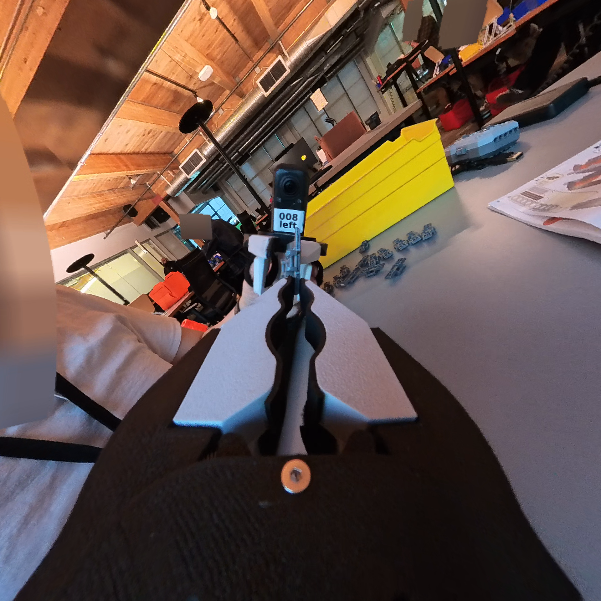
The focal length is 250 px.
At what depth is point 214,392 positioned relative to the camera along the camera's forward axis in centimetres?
7.1

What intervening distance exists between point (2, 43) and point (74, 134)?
82.8cm

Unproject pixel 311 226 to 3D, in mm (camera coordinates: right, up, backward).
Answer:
(20, 132, -450)

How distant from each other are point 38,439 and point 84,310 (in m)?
0.169

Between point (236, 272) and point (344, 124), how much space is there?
216.8 cm

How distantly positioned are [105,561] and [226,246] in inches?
136.49

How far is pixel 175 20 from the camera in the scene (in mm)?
2506

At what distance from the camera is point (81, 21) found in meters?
2.215

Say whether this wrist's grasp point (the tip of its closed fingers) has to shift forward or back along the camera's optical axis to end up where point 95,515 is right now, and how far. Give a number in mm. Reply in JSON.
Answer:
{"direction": "back", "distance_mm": 105}

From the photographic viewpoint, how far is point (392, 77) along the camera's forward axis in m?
4.551

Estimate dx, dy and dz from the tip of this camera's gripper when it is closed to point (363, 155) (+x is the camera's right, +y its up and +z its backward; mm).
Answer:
(384, 861, -1367)

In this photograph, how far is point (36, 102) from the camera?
2.494m

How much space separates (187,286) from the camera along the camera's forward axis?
300.7 cm

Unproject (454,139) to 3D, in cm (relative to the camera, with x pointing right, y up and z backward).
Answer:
(194.8, 204.3, -319.9)

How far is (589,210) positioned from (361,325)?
20.7 centimetres

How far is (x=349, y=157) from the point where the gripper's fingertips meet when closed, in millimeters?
1483

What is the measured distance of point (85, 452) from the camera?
0.771ft

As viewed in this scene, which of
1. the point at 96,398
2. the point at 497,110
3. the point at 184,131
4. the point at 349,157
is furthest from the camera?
the point at 497,110

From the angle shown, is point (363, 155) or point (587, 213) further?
point (363, 155)

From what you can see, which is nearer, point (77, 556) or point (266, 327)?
point (77, 556)

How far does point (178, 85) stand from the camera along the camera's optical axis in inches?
167.57

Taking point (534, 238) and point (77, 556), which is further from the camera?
point (534, 238)

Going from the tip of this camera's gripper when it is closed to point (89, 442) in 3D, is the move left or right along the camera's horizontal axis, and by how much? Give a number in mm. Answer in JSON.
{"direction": "left", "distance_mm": 208}

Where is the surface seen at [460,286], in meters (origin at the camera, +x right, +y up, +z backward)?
(0.146, 0.013, -0.230)

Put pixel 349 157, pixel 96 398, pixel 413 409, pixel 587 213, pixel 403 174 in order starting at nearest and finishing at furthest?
pixel 413 409
pixel 587 213
pixel 96 398
pixel 403 174
pixel 349 157

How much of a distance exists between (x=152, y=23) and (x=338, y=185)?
3.340m

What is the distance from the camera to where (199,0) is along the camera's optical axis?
132.17 inches
